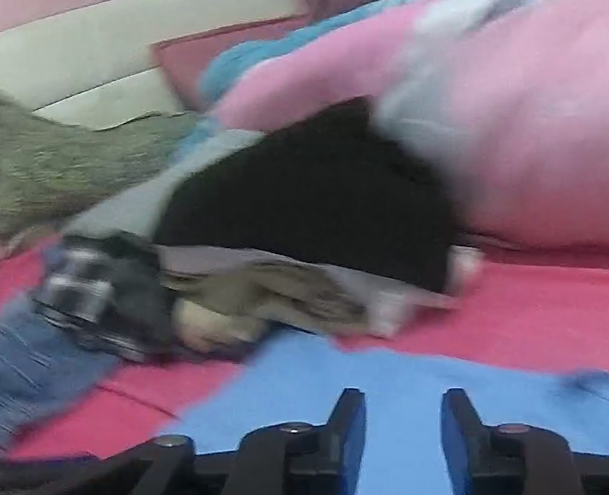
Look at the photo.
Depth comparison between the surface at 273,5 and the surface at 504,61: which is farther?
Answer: surface at 273,5
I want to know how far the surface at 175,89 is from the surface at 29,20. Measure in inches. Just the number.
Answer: 16.6
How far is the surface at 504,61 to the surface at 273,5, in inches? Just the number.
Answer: 47.7
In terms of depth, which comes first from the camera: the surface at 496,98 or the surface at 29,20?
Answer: surface at 496,98
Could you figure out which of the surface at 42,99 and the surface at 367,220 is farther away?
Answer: surface at 42,99
